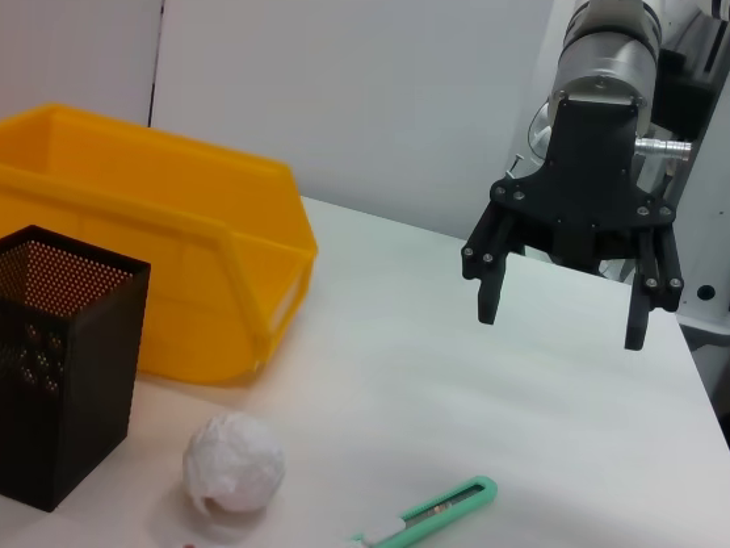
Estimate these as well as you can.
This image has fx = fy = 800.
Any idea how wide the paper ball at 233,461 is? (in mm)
50 mm
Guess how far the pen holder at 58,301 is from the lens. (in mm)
436 mm
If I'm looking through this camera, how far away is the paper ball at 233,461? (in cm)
40.3 cm
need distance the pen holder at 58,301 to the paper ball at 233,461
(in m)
0.131 m
